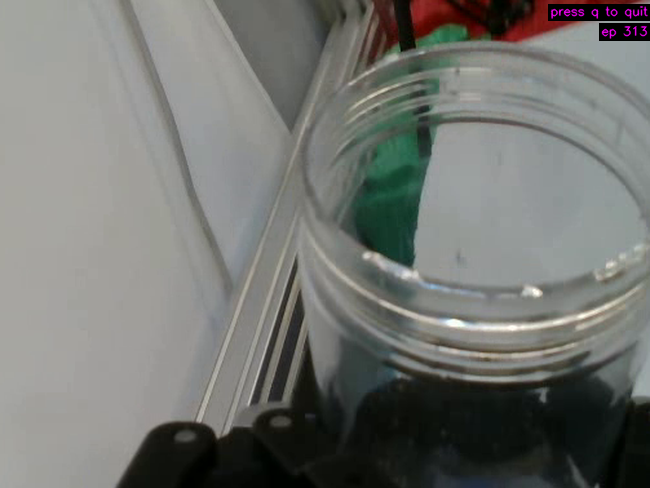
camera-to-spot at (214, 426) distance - 59.6 cm.
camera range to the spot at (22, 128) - 58.0 cm.
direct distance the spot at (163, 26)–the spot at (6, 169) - 27.5 cm.
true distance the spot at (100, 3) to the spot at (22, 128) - 17.0 cm.
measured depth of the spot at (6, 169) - 55.8 cm.
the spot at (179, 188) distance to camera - 73.7 cm.
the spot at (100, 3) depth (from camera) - 69.0 cm.
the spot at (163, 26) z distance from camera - 77.0 cm.
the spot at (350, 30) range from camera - 108.9 cm.
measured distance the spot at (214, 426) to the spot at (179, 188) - 24.5 cm.
